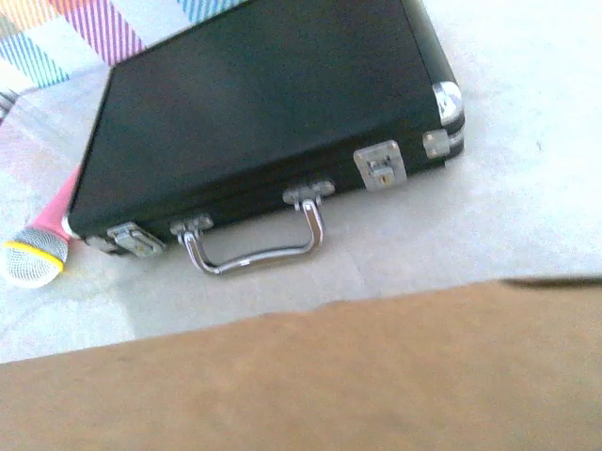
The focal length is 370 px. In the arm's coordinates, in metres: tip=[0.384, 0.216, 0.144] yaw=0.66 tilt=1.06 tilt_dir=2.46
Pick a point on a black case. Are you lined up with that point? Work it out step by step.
Black case: at (258, 103)
Going straight down, the gripper lands at: (393, 412)
Gap right in the image ~ -0.055 m
Gap up in the image ~ 0.188 m
Image right, in the arm's axes = (cos(yaw), sin(yaw)) = (cos(0.66), sin(0.66)) = (0.790, 0.613)
Image up, in the arm's axes = (-sin(yaw), cos(yaw)) = (-0.613, 0.790)
Move = gap right * image right + gap up * image up = -0.055 * (0.790, 0.613) + 0.188 * (-0.613, 0.790) = (-0.159, 0.115) m
Target = tip + move = (0.384, 0.216) + (-0.159, 0.115) = (0.225, 0.331) m
Length of the move = sqrt((-0.159)**2 + 0.115**2) = 0.196 m
Lined up (within 0.02 m)? 0.196 >= 0.02, so no
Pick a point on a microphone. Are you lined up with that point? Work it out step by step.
Microphone: at (34, 257)
Going straight down, the gripper lands at: (393, 412)
Gap right in the image ~ -0.294 m
Gap up in the image ~ 0.130 m
Image right, in the arm's axes = (cos(yaw), sin(yaw)) = (cos(0.66), sin(0.66)) = (0.790, 0.613)
Image up, in the arm's axes = (-sin(yaw), cos(yaw)) = (-0.613, 0.790)
Move = gap right * image right + gap up * image up = -0.294 * (0.790, 0.613) + 0.130 * (-0.613, 0.790) = (-0.312, -0.078) m
Target = tip + move = (0.384, 0.216) + (-0.312, -0.078) = (0.072, 0.138) m
Length of the move = sqrt((-0.312)**2 + (-0.078)**2) = 0.322 m
Lined up (within 0.02 m)? 0.322 >= 0.02, so no
